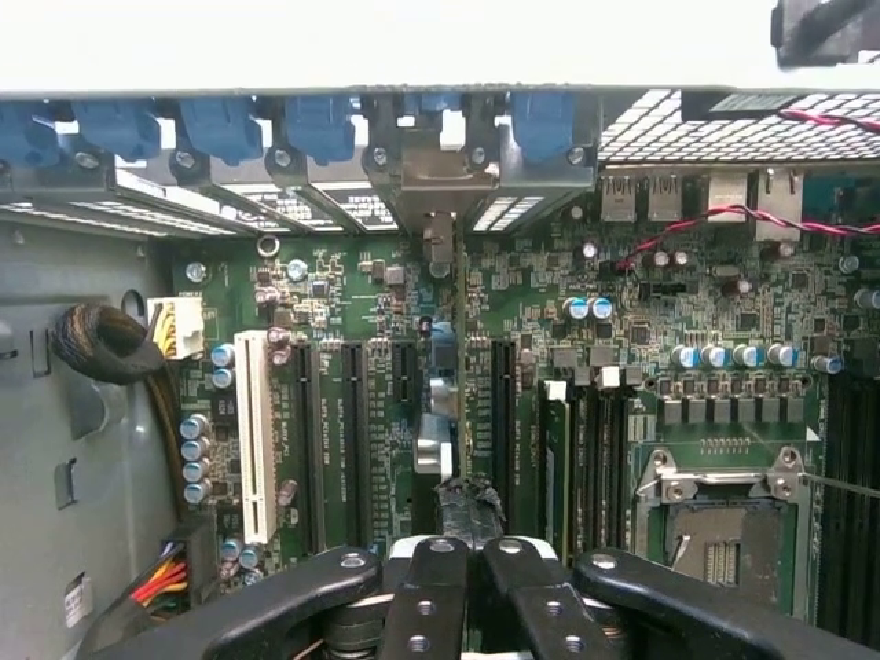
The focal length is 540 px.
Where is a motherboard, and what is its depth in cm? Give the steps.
Position in the image: (630, 388)
Opposite edges: (181, 373), (826, 407)
Apparent size = √((826 - 181)² + (407 - 373)²) = 646 px
Real size ≈ 27.4 cm
Distance = focal length · real size / apparent size = 540 · 27.4 / 646 = 22.9 cm
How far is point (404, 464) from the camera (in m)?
0.23
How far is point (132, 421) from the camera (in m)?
0.21
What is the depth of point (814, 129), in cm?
14.5
